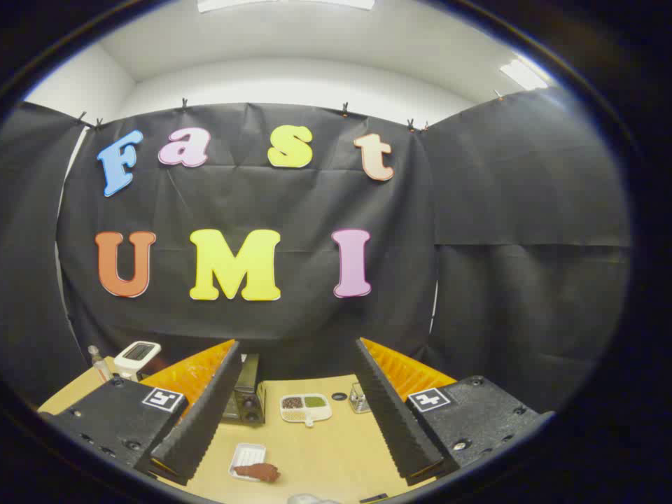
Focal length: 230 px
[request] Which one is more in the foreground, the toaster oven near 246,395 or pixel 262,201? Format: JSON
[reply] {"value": "toaster oven near 246,395"}
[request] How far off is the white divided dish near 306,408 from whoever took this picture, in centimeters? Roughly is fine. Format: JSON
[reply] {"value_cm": 54}
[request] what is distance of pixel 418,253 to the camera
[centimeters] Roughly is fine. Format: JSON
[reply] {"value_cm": 93}
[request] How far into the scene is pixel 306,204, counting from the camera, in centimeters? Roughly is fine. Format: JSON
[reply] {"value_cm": 85}
